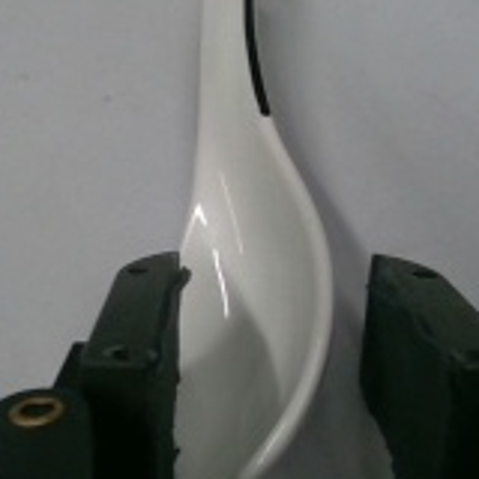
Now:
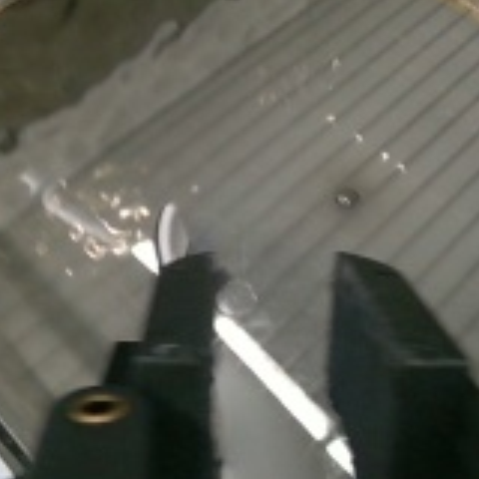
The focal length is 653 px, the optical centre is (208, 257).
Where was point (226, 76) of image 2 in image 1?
out of view
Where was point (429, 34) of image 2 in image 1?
out of view
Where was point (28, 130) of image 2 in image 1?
out of view
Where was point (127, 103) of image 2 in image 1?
out of view
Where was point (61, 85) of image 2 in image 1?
out of view
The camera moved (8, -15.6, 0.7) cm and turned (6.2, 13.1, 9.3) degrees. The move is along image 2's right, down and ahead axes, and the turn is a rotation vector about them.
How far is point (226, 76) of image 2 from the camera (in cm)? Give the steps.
Same point in image 1: out of view, so can't triangulate
Depth ≈ 25.1 cm
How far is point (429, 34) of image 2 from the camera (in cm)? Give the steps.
Same point in image 1: out of view, so can't triangulate
Depth ≈ 26.2 cm
